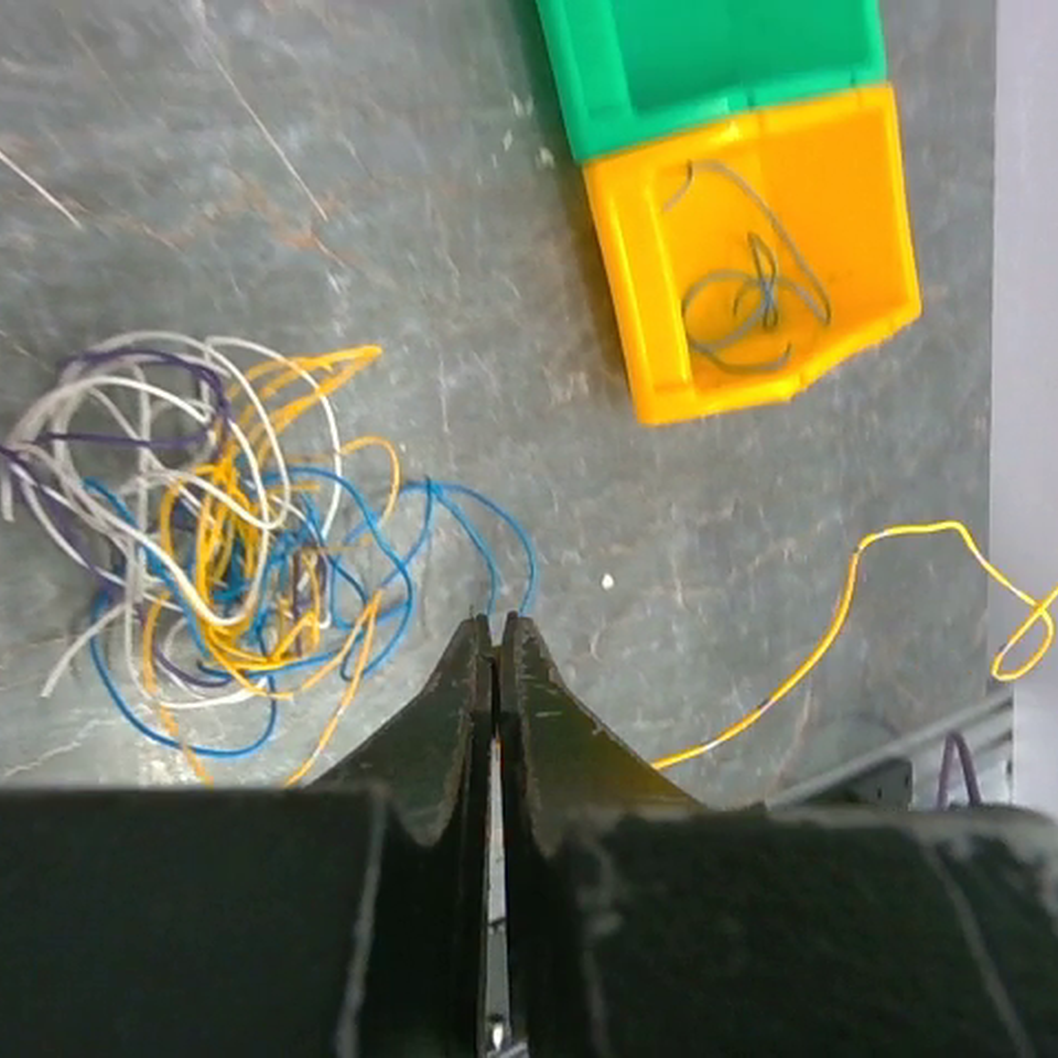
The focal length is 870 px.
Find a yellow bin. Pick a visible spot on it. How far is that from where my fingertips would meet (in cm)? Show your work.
Where the fingertips would meet: pixel (495, 644), depth ≈ 14.9 cm
Yellow bin: pixel (752, 230), depth ≈ 48.7 cm
Ahead = object depth - fingertip depth = 48.7 - 14.9 = 33.8 cm
Right of the fingertips ≈ 14.0 cm
Down from the fingertips ≈ -19.0 cm
Straight-line distance = √(ahead² + right² + down²) = √(33.8² + 14.0² + (-19.0)²) = 41.2 cm
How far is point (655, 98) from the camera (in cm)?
43.7
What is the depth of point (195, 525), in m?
0.295
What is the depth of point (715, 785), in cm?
49.9
